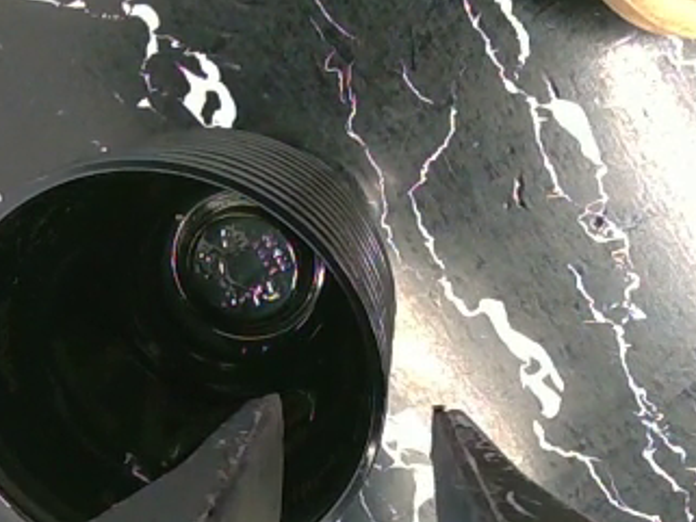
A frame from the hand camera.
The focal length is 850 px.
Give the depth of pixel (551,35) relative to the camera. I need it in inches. 11.2 in
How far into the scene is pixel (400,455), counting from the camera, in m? 0.321 m
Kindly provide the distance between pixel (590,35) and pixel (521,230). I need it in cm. 6.9 cm
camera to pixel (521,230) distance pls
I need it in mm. 298 mm
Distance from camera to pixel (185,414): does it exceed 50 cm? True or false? false
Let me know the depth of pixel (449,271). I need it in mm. 304 mm
